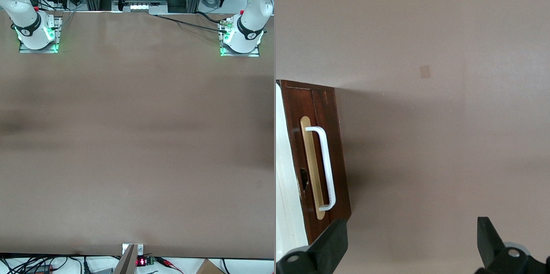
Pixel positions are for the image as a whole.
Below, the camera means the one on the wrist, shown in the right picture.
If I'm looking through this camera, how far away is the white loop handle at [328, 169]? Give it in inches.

18.2

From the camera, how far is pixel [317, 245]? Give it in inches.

4.5

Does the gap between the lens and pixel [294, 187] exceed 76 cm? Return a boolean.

False

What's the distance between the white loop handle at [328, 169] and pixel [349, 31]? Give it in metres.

0.330

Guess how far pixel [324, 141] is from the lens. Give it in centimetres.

44.3

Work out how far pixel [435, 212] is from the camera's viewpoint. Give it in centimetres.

61.0

